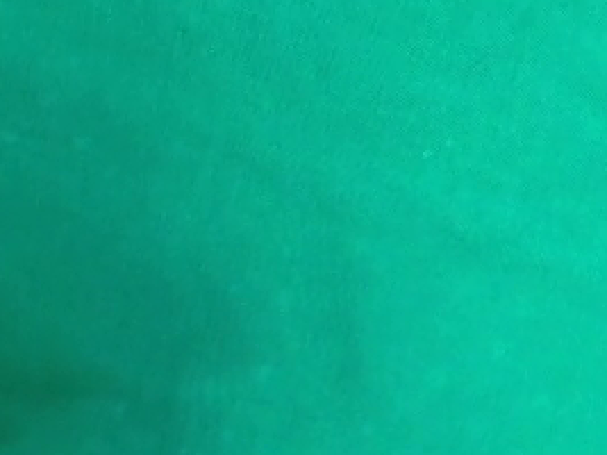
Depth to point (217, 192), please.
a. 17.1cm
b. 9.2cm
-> a.
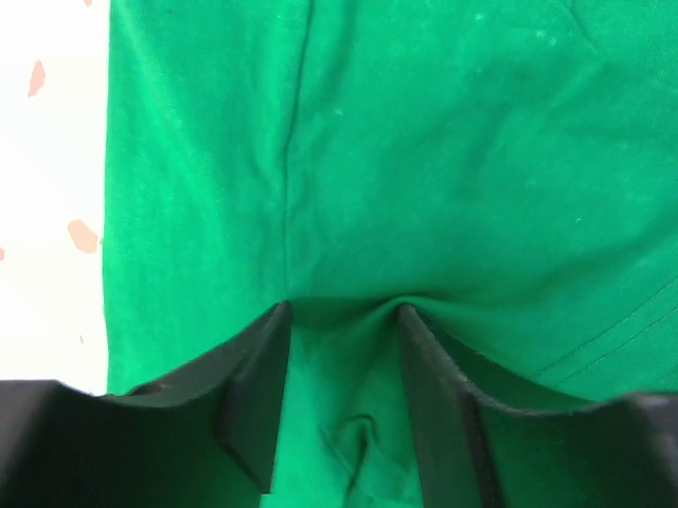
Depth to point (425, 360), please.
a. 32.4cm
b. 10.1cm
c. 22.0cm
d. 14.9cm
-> b.
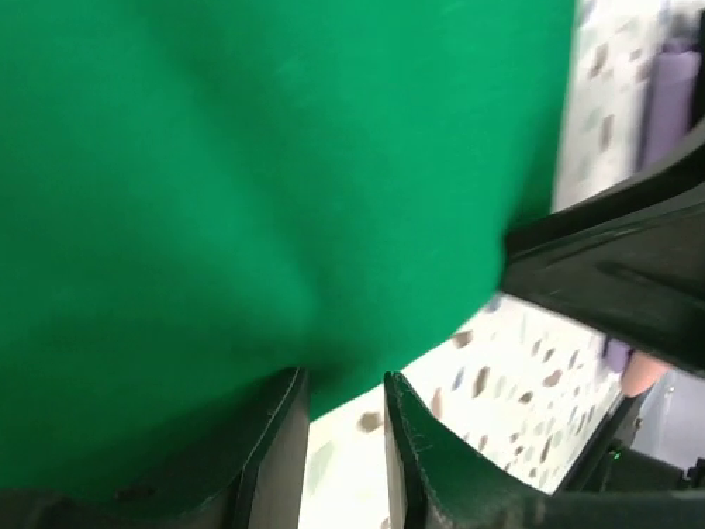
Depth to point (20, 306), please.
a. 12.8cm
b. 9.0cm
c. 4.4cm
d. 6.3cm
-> b.
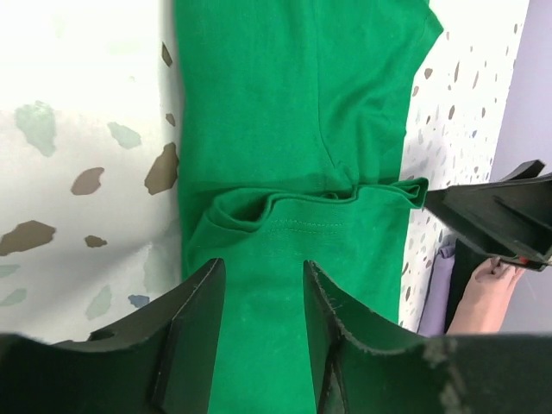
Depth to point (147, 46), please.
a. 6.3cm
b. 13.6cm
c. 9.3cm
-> b.
